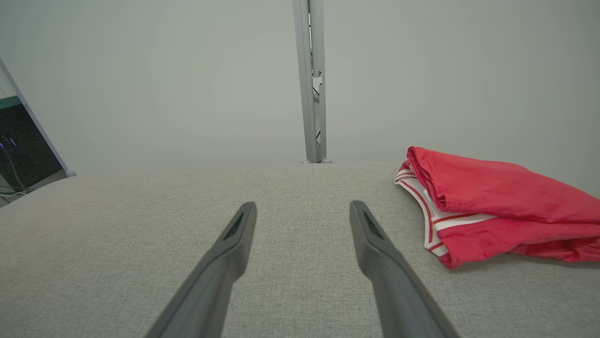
Query: Need depth of the spot at (106,165) from the camera. A rough figure will do.
Result: approx. 88 centimeters
Query: Is the spot at (292,300) less than 10 centimeters away from where the picture was taken?
Result: no
Query: Judging by depth only, is the spot at (287,83) nearer to the viewer than the spot at (435,199)?
Result: no
Query: The spot at (46,303) or the spot at (270,84), which one's closer?
Result: the spot at (46,303)
Query: Depth of the spot at (143,68) from the viewer? A rough figure will do.
Result: approx. 68 centimeters
